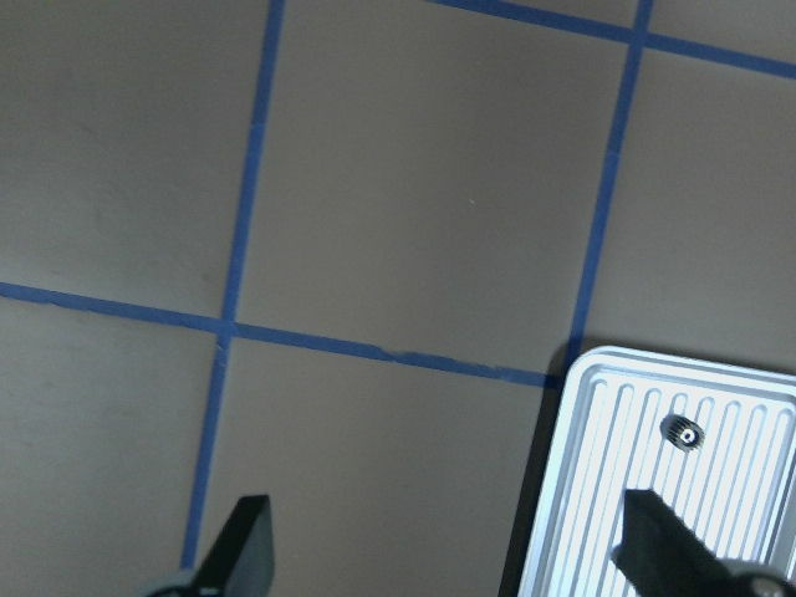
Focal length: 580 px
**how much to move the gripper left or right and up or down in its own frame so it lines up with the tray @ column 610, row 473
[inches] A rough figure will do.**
5 inches to the right, 4 inches down.

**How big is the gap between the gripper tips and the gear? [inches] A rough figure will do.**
12 inches.

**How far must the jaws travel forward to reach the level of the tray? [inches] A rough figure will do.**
10 inches.

